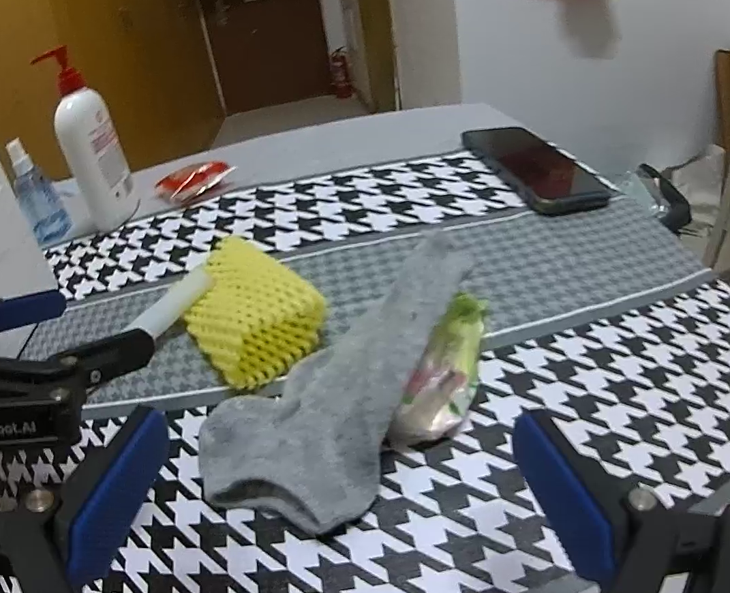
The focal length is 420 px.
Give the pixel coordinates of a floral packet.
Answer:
(446, 365)

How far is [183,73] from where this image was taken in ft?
7.58

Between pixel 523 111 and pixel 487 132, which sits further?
pixel 523 111

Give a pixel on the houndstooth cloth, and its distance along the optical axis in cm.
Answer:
(646, 372), 17.6 cm

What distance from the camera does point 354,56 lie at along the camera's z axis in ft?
9.54

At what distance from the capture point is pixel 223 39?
300.2cm

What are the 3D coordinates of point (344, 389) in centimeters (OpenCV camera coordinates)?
(-0.9, 4.0, 17.5)

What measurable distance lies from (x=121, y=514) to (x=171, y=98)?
2.56 metres

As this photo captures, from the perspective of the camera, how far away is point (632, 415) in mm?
161

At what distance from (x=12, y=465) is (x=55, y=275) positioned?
21.3 centimetres

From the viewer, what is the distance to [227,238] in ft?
0.88

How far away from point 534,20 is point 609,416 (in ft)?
4.49

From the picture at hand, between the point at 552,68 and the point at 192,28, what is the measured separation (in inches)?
109.15

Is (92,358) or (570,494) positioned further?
(92,358)

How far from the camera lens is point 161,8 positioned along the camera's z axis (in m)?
1.87

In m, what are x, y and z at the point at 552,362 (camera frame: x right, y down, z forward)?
(0.094, 0.033, 0.192)

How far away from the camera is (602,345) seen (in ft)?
0.64

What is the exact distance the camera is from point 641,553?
0.168ft

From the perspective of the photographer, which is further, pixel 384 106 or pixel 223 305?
pixel 384 106
